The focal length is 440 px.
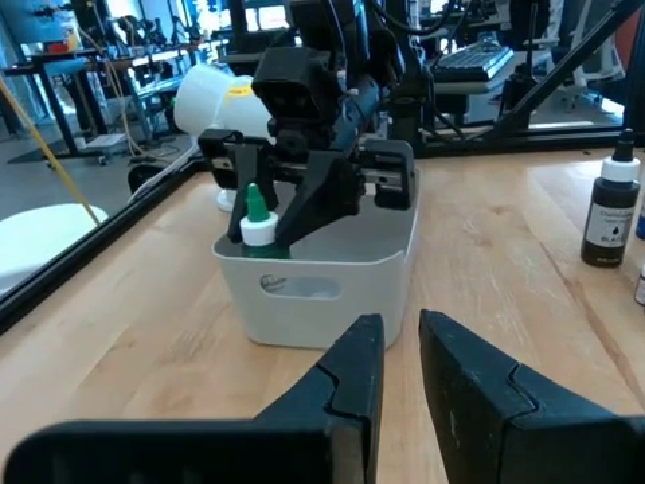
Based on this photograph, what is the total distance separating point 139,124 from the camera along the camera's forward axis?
13.751 feet

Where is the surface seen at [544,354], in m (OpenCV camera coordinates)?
(0.160, 0.081, 0.299)

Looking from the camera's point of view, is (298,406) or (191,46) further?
(191,46)

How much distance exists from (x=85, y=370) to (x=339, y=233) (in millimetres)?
254

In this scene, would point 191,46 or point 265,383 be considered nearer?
point 265,383

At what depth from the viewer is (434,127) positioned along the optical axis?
0.773 metres

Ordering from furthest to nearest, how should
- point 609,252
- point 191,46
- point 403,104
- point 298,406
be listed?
point 191,46
point 403,104
point 609,252
point 298,406

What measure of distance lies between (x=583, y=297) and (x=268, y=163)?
0.283 meters

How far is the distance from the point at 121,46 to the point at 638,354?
4.348 metres

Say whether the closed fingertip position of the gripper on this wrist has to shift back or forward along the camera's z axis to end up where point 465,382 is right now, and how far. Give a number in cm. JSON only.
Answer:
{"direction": "back", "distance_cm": 3.7}

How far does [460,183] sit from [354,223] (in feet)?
0.792

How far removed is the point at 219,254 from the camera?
1.012 ft

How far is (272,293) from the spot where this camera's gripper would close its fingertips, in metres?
0.212

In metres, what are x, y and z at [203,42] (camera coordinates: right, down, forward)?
(-1.074, -1.823, 4.080)

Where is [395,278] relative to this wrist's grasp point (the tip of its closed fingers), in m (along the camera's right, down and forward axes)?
(0.031, 0.004, 0.181)

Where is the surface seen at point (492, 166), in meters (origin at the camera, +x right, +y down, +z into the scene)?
(0.268, -0.119, 0.665)

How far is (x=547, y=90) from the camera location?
2.233 feet

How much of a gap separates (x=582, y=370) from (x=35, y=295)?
1.644ft

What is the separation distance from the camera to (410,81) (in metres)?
0.667

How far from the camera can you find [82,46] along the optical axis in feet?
12.214

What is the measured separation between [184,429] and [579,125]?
0.868 meters

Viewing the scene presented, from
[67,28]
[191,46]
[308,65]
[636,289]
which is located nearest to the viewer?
[308,65]

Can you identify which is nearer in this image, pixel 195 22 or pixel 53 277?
pixel 53 277

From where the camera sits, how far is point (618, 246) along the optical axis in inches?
14.52

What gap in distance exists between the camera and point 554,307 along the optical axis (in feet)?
1.123

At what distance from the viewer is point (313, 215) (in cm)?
31.4

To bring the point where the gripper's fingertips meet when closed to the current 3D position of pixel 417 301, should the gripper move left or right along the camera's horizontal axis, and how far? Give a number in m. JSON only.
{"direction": "right", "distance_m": 0.065}
